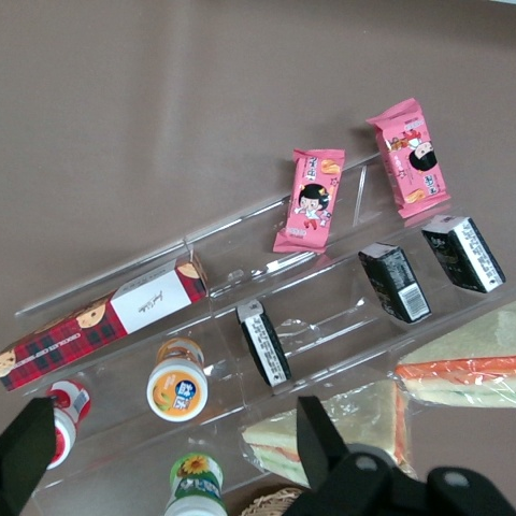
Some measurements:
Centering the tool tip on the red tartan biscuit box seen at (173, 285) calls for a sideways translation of 2.4cm to the left.
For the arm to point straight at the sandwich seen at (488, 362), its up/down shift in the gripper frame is 5.2cm down.
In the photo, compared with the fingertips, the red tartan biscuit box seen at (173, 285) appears higher.
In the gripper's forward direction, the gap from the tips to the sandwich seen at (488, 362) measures 16.9cm.
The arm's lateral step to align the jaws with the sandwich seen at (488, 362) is 23.5cm to the right.
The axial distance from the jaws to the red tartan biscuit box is 26.3cm.
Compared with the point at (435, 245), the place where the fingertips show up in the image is lower.
